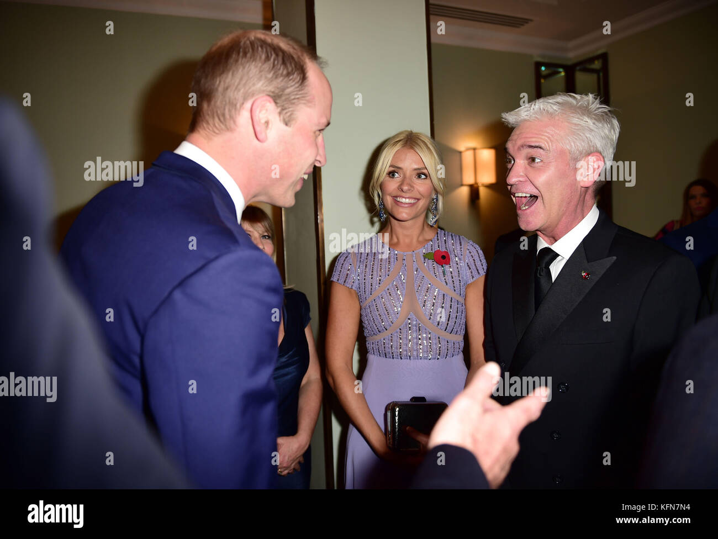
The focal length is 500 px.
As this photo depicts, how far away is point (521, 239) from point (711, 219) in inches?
76.0

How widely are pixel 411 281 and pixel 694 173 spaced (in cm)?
321

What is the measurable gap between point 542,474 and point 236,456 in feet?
2.66

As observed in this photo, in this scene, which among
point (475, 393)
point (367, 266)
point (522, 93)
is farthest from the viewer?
point (522, 93)

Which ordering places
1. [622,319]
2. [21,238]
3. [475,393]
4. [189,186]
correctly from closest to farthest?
[21,238]
[475,393]
[189,186]
[622,319]

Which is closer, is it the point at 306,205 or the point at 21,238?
the point at 21,238

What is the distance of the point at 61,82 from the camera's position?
2986 mm

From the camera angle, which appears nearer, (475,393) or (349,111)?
(475,393)

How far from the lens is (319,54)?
5.81 feet

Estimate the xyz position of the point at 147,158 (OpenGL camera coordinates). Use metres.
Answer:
(-1.33, 0.70, -3.15)

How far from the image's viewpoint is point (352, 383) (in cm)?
163

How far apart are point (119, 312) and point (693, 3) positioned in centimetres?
456

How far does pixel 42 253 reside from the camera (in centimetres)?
45

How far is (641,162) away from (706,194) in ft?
2.74

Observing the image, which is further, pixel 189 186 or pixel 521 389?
pixel 521 389

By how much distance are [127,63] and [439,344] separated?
2.70 metres

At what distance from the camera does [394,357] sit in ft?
5.53

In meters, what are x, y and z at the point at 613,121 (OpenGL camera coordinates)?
(0.65, 0.38, -1.29)

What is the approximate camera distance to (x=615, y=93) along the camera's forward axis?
4.34 m

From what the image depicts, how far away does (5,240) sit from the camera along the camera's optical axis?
1.52 feet

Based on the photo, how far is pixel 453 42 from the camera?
4203mm

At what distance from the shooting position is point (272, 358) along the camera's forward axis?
620 millimetres

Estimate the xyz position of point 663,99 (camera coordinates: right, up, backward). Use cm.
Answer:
(240, 135, -396)
